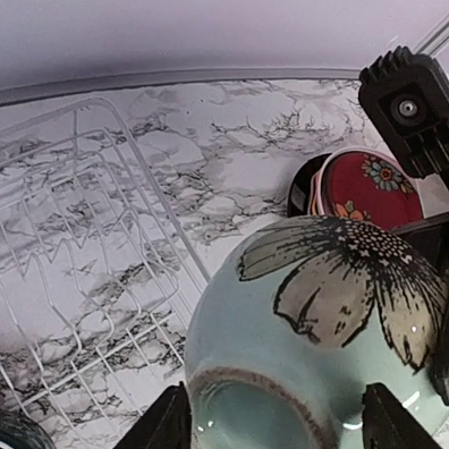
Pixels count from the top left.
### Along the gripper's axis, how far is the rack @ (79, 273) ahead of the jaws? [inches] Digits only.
8.6

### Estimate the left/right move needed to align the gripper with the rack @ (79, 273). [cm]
left: 19.0

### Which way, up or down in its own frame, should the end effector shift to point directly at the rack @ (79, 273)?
down

